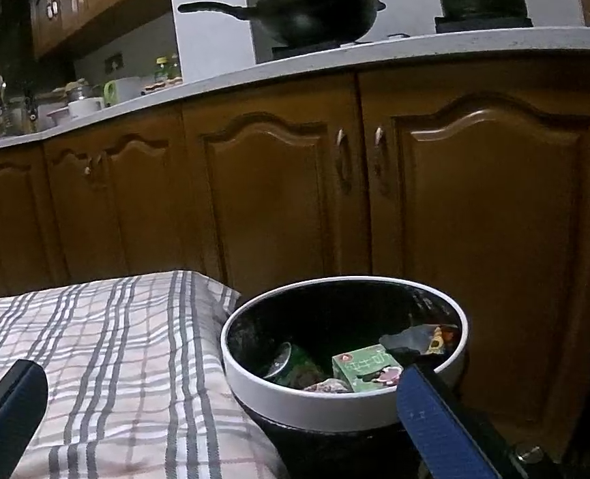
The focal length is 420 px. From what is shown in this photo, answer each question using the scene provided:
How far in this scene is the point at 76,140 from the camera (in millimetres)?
1297

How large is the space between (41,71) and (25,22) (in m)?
0.335

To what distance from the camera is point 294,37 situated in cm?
100.7

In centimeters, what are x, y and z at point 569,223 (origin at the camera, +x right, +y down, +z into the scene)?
(47.7, -2.6, 61.0)

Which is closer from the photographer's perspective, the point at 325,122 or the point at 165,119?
the point at 325,122

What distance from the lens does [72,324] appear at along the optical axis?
1.462ft

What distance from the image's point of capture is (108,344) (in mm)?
401

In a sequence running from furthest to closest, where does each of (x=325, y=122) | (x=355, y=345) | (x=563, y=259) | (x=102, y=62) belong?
(x=102, y=62) → (x=325, y=122) → (x=563, y=259) → (x=355, y=345)

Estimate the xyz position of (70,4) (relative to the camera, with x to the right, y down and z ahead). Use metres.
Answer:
(-0.998, -1.123, 1.538)

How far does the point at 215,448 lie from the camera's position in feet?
0.829

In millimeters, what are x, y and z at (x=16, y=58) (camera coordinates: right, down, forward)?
(-1555, -1068, 1863)

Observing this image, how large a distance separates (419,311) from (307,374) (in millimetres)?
128

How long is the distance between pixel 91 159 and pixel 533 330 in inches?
53.03

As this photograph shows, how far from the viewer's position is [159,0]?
1.449 meters

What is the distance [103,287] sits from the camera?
55.4 cm

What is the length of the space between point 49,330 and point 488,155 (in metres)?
0.715

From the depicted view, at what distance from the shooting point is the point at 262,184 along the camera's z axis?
0.927 m

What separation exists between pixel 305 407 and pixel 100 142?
47.84 inches

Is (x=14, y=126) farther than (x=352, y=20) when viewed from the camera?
Yes

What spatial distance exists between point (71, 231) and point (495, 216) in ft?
4.803

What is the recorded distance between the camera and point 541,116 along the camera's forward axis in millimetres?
590

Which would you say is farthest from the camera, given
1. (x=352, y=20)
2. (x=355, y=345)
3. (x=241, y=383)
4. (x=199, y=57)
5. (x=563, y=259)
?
(x=199, y=57)

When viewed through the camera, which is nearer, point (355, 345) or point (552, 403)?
point (355, 345)
